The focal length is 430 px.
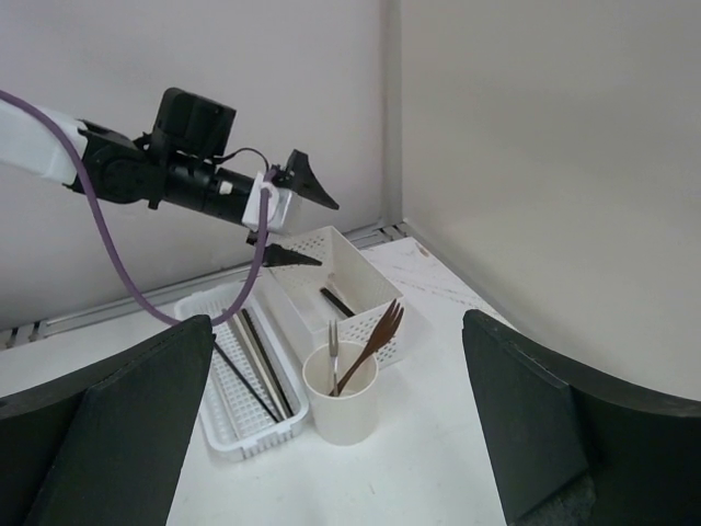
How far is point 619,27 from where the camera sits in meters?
0.37

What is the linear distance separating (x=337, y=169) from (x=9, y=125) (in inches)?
22.13

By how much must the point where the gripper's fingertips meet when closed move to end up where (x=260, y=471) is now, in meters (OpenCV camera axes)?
(-0.088, 0.188, 0.284)

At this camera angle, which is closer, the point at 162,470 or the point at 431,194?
the point at 162,470

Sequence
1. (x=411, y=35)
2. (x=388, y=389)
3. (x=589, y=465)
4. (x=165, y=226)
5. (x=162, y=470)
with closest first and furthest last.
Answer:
(x=589, y=465) < (x=162, y=470) < (x=388, y=389) < (x=411, y=35) < (x=165, y=226)

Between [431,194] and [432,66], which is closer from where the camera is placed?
[432,66]

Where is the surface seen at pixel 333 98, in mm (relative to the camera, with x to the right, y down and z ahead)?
(-34, -299, 768)

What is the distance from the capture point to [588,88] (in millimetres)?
418

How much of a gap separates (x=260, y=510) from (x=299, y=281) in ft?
1.09

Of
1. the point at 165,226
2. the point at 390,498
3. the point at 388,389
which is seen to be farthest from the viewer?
the point at 165,226

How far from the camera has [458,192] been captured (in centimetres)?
67.5

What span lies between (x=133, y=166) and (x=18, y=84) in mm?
303

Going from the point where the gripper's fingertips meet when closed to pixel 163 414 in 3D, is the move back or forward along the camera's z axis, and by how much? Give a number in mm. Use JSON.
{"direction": "back", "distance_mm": 39}

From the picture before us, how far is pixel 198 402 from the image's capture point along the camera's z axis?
0.440 ft

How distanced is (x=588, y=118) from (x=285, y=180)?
0.31 m

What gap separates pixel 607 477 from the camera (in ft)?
0.21

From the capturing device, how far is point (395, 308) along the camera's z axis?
43.5 cm

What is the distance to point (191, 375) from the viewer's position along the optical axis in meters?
0.13

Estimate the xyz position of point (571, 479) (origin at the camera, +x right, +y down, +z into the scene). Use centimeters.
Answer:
(3.9, 3.8, 7.7)

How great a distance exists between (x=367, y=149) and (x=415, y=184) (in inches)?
5.25

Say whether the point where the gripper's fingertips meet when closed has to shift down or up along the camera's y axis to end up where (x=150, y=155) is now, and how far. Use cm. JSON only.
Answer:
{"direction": "up", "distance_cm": 13.0}

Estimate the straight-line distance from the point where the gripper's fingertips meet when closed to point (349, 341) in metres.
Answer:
0.33

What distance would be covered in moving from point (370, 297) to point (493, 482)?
0.854 feet

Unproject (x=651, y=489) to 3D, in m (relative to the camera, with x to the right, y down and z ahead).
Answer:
(0.040, 0.030, 0.058)

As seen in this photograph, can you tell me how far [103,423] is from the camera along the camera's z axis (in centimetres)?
8.4

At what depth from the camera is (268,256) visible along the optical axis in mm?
463

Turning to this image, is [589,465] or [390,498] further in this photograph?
[390,498]
